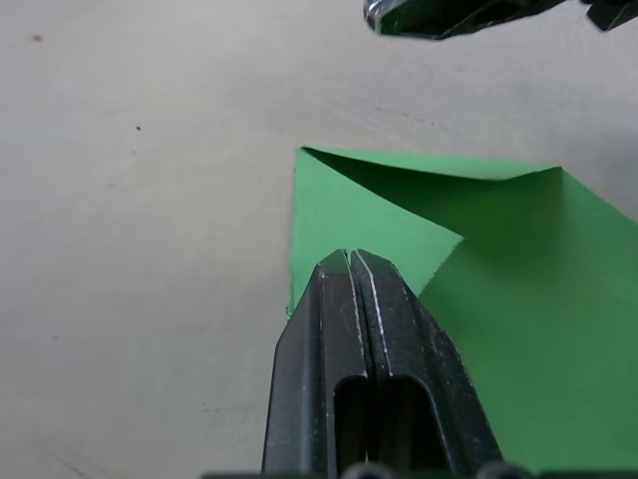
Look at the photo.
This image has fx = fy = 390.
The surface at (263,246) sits 125 mm from the camera.
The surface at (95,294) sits 113 mm from the camera.
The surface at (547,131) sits 169 mm from the camera.
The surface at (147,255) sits 121 mm from the camera.
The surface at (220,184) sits 137 mm from the camera.
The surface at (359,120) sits 161 mm from the camera.
